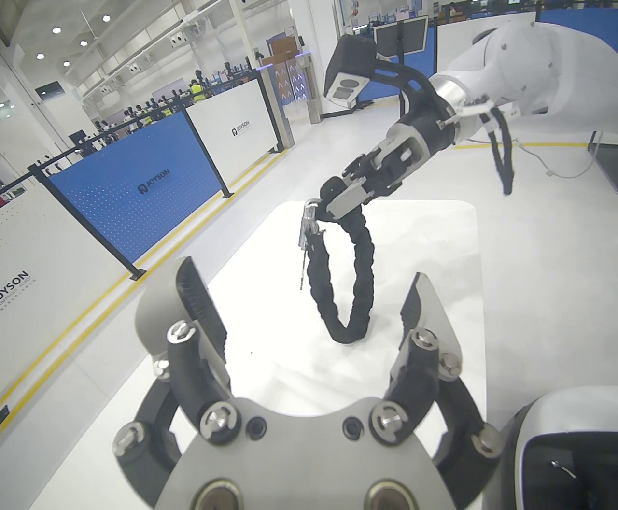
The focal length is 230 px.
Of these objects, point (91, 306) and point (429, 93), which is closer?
point (429, 93)

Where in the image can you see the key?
[303, 271]

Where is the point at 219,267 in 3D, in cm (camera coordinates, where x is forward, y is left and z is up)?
(200.9, 74.3, -1.4)

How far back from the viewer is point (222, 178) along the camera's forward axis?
10.009 ft

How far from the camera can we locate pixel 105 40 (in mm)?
4340

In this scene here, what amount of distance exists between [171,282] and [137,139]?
2.859 m

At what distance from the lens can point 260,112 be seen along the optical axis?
3.220 metres

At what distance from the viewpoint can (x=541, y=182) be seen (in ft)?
5.427

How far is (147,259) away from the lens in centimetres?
244.9

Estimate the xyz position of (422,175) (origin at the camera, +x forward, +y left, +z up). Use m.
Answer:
(2.212, -1.140, 0.884)

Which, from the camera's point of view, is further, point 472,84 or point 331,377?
point 331,377

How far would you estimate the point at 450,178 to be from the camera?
204.5cm

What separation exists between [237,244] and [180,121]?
155.8 cm

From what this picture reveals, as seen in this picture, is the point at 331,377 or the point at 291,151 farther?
the point at 291,151

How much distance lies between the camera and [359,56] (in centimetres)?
19.1

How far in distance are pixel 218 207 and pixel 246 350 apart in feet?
9.224

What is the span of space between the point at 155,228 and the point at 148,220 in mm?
109

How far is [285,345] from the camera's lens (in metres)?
0.418
